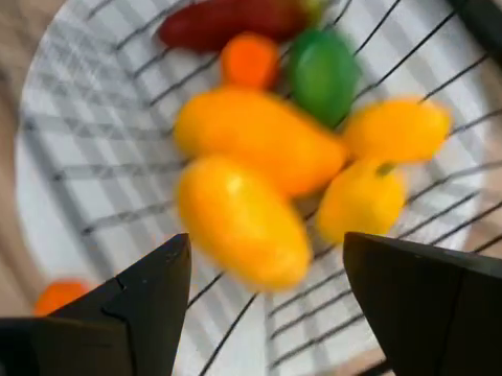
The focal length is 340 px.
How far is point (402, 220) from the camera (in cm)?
24.7
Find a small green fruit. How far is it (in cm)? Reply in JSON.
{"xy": [324, 72], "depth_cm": 21.2}
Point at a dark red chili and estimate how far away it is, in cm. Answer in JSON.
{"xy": [231, 21], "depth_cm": 24.0}
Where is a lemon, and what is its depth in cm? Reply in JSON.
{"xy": [363, 198], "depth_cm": 19.5}
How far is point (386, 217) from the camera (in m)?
0.20
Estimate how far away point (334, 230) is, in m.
0.21
